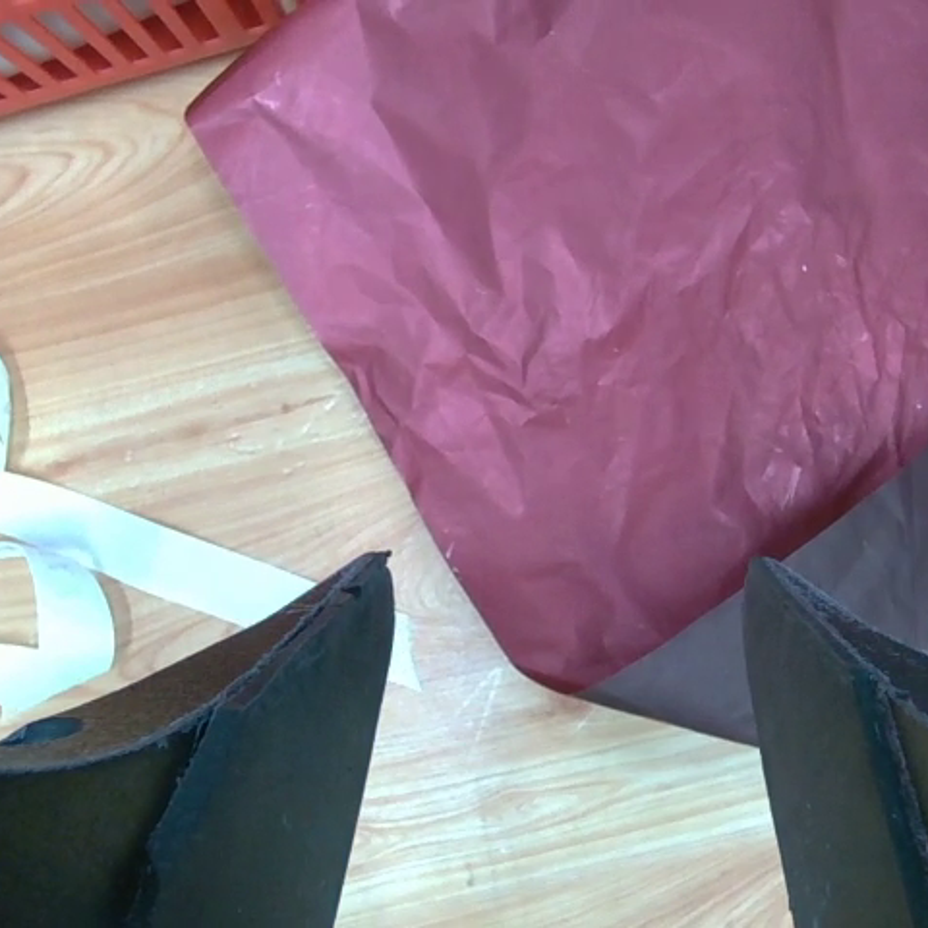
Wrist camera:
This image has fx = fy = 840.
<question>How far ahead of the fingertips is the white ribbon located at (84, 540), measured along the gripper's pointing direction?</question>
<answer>102 mm</answer>
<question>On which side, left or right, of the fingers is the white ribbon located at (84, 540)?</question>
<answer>left</answer>
